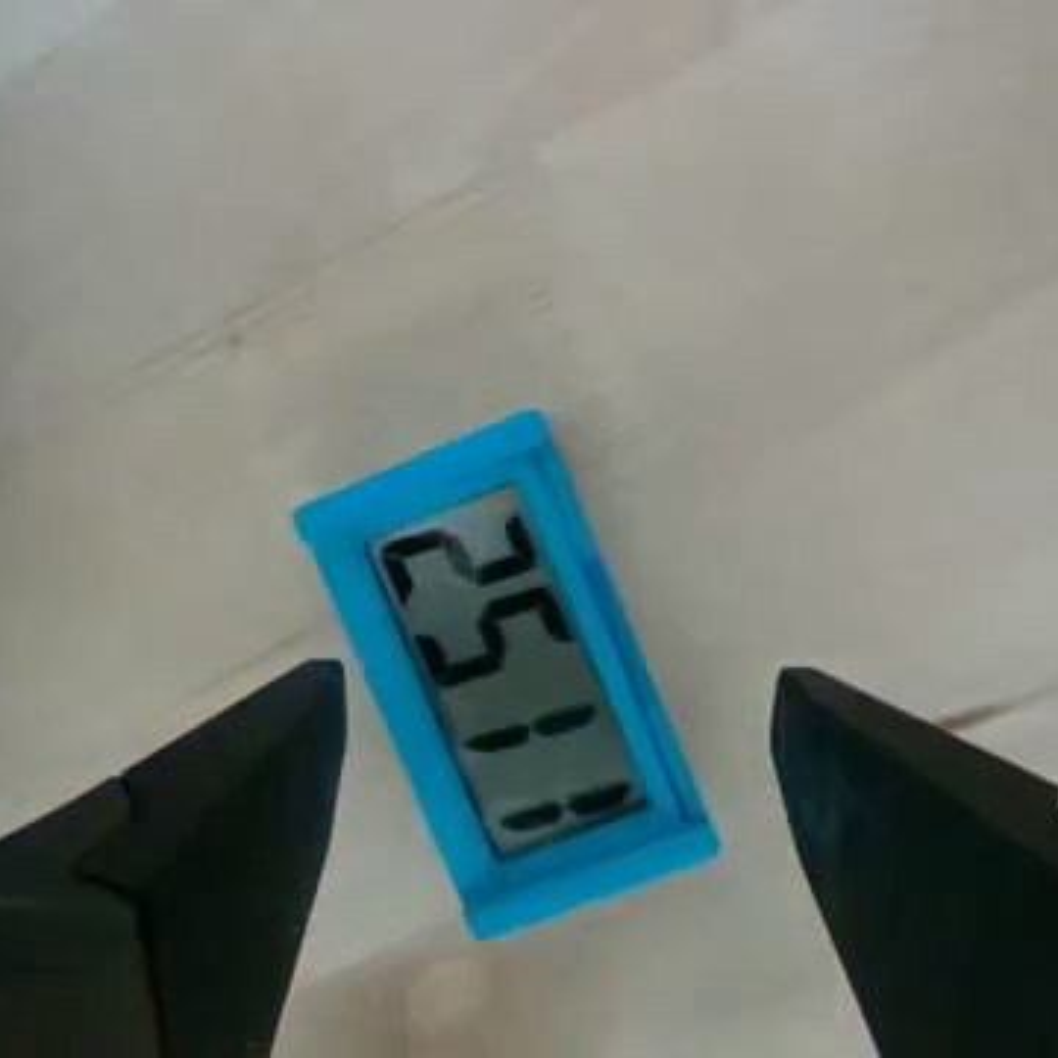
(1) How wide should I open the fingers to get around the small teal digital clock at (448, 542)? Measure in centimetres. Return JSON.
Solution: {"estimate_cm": 3.4}
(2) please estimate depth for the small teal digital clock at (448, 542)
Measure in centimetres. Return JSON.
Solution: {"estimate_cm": 12.6}
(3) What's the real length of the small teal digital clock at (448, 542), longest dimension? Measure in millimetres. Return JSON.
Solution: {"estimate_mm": 63}
